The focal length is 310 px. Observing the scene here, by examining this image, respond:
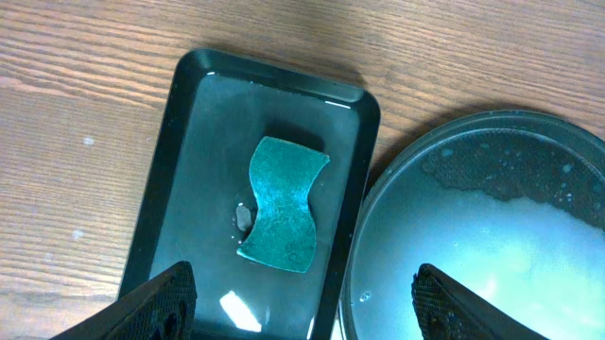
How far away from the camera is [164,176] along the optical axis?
0.285 metres

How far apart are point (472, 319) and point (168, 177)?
28.2 centimetres

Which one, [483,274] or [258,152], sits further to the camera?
[483,274]

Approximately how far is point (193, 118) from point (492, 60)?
0.329 m

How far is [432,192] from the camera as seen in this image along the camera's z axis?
1.047 ft

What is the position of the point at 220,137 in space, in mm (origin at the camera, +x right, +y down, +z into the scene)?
(-84, -33, 307)

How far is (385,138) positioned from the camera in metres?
0.323

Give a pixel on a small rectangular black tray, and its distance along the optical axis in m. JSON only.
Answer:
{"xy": [171, 152], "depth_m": 0.291}

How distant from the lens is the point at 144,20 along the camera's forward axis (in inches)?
12.03

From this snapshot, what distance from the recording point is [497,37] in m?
0.339

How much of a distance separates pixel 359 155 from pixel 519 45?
225 mm

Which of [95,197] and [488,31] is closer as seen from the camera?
[95,197]

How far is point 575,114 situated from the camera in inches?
13.53

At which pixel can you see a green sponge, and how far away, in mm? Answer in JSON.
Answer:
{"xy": [282, 202], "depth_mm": 281}

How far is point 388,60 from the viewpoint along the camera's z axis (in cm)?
32.7

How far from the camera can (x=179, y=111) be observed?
0.291 m

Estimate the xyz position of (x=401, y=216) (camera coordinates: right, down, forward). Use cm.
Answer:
(9.9, 4.8, 31.5)

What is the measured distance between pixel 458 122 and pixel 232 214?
0.249m
